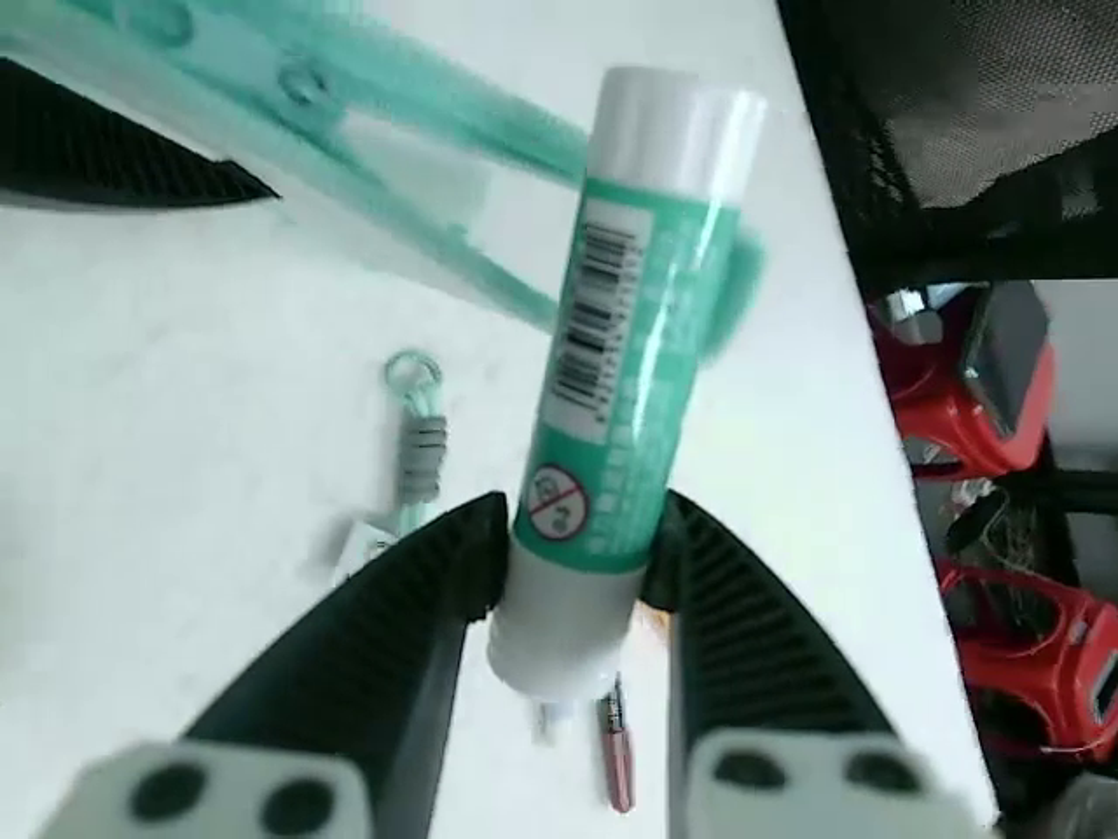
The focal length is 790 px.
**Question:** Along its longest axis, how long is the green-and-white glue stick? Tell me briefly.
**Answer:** The longest side of the green-and-white glue stick is approximately 0.099 meters.

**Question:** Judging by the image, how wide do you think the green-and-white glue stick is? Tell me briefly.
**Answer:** To grasp the green-and-white glue stick, the gripper must open about 0.021 meters.

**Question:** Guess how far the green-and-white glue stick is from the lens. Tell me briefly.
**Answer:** In this image, the depth of the green-and-white glue stick is roughly 0.110 meters.

